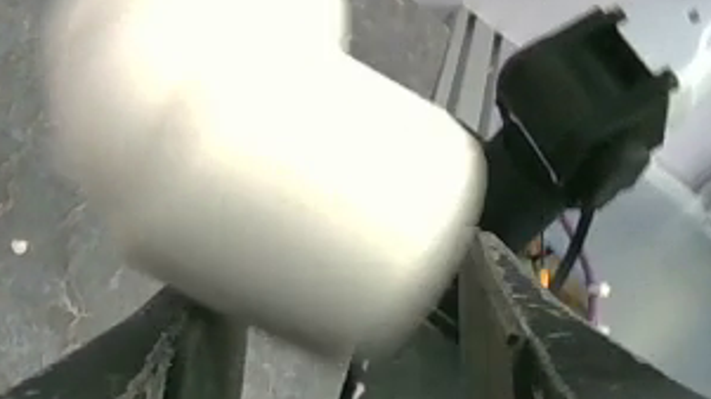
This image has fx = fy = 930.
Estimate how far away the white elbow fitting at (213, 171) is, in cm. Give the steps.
Actual size ≈ 3.6 cm
Edges: (124, 244), (354, 59)
Size in pixels = √((354 - 124)² + (244 - 59)²) = 295 px
Distance = focal length × actual size / size in pixels = 930 × 3.6 / 295 = 11.3 cm
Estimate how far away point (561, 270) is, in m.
0.560
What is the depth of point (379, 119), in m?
0.110
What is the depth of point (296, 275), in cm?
10.6
